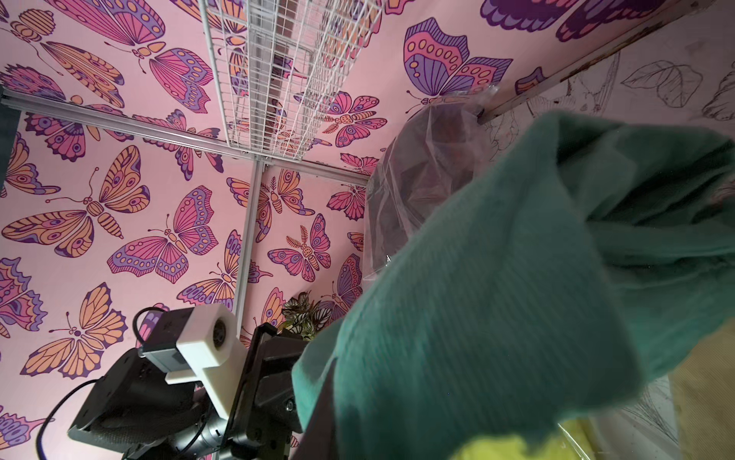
> Estimate how far from the lens the spot at column 633, row 434 is. In inches, please. No need to be exact. Write numbers in words.
ten inches
> Say the depth of the spot at column 188, row 214. In inches, please. No need to be exact. Write numbers in words.
twenty-nine inches
> Guess how far the spot at column 157, row 168 is from the lens. In inches, please. No need to be exact. Write numbers in words.
twenty-eight inches
